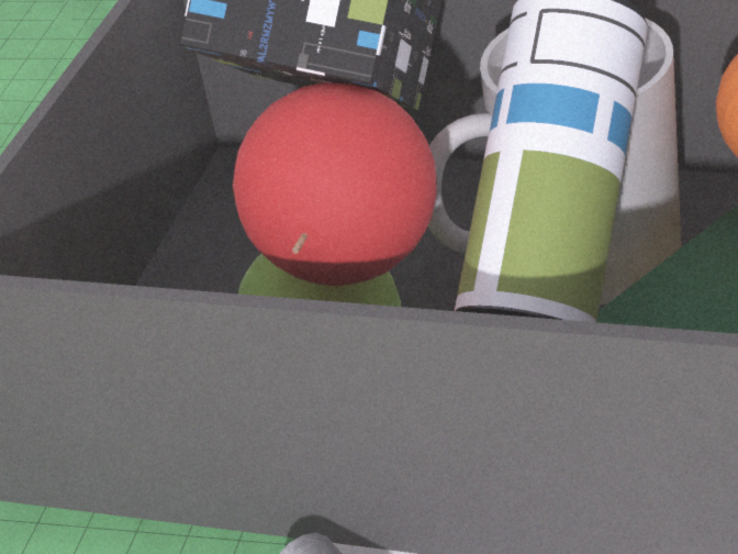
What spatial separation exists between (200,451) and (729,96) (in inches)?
10.19

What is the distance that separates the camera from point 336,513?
2.160 ft

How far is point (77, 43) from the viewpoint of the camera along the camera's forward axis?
3.321 feet

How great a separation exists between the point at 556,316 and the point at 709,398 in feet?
0.25

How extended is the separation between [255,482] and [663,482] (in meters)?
0.16

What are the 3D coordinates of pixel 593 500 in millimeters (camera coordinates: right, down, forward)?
(80, 80, 612)

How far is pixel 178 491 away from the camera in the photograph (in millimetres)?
678

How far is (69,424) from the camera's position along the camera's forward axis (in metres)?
0.67

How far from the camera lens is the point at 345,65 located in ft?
2.12

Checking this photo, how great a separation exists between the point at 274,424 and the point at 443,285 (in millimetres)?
168

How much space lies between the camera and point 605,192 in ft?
2.10

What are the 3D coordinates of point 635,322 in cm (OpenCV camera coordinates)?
(10.7, 1.8, 69.0)

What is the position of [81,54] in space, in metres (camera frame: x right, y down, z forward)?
(-0.127, -0.098, 0.756)

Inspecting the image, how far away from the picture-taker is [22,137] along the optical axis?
0.71m

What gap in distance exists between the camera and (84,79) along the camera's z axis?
751 mm

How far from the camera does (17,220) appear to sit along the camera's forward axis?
70.5cm

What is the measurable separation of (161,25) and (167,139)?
5.5 centimetres
